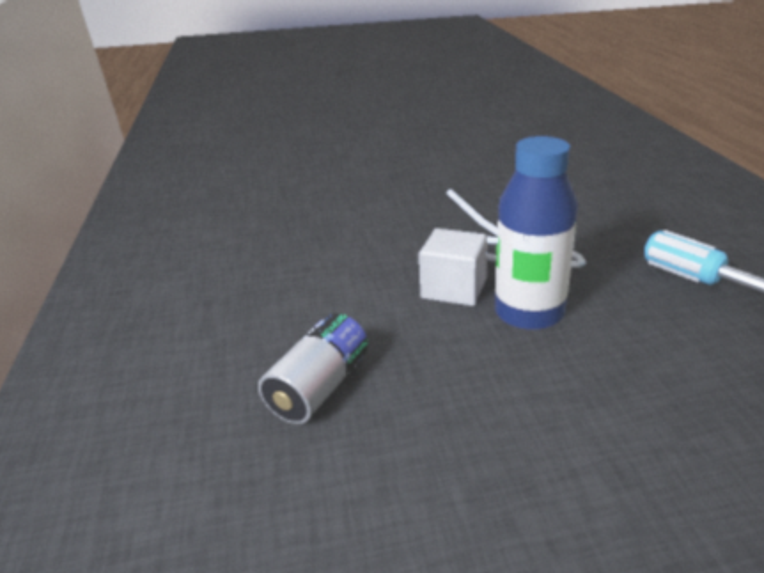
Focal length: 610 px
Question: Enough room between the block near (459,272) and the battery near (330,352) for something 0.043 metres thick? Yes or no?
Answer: Yes

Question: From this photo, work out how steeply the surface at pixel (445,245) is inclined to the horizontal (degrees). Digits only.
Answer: 1

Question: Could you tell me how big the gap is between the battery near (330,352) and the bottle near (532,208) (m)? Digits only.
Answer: 0.095

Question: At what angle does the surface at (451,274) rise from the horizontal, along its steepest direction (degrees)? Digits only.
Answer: 90

